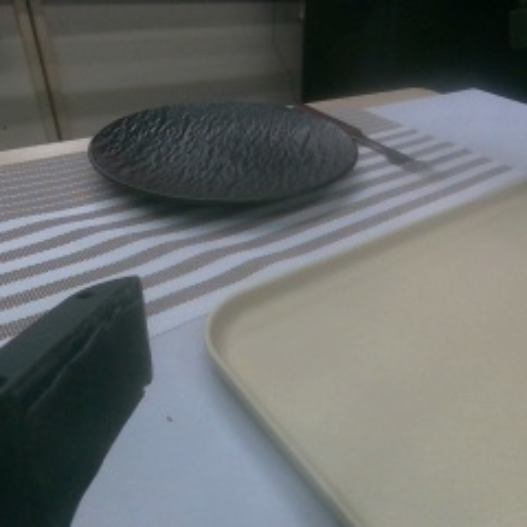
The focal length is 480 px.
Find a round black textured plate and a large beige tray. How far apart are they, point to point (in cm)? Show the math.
Round black textured plate: pixel (225, 148), depth ≈ 41.2 cm
Large beige tray: pixel (517, 308), depth ≈ 26.6 cm
Difference across the image ≈ 23.0 cm
Depth difference = 41.2 − 26.6 = 14.6 cm
Distance = √(difference across the image² + depth difference²) = √(23.0² + 14.6²) = 27.2 cm
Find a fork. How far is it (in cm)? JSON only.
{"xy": [372, 143], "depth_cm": 46.8}
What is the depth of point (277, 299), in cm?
25.4
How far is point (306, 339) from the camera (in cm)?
23.3
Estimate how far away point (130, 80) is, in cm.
146.7
